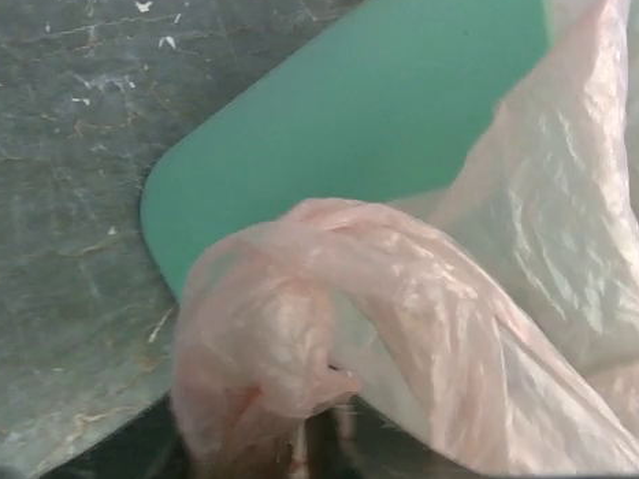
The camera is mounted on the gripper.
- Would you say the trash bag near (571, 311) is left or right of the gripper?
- Right
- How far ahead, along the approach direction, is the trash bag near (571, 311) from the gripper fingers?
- 1.8 cm
